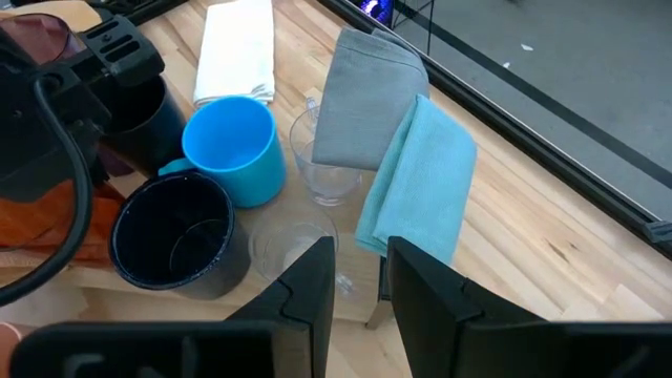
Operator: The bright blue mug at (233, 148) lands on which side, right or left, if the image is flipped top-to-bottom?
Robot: Left
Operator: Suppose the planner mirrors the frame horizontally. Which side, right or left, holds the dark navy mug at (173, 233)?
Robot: Right
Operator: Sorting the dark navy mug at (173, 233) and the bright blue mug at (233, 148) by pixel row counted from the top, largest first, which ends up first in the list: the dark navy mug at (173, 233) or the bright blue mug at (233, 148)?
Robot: The dark navy mug
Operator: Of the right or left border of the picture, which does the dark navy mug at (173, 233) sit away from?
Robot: Right
